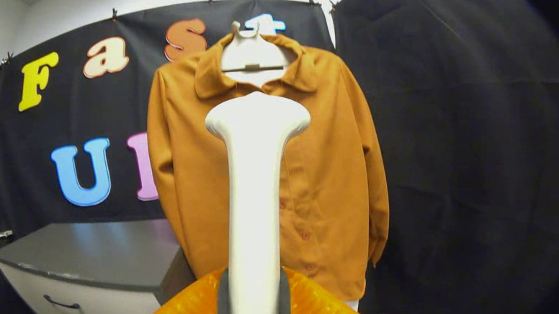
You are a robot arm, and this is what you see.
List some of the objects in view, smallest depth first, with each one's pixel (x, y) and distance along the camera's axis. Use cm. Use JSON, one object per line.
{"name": "brown shirt", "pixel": [333, 200], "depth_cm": 42.9}
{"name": "white garment hanger", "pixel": [251, 52], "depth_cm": 42.9}
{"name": "blue letter", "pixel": [63, 157], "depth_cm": 80.9}
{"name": "yellow letter", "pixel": [108, 55], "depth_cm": 83.0}
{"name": "pink letter", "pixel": [137, 142], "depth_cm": 90.1}
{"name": "orange letter", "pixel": [183, 37], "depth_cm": 90.8}
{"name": "blue letter", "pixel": [268, 25], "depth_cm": 98.7}

